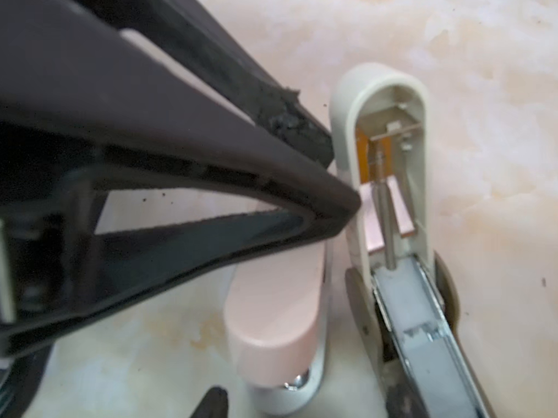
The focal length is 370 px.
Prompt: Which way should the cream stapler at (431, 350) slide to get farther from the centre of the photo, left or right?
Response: right

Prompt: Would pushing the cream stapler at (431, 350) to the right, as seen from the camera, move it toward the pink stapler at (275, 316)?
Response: no

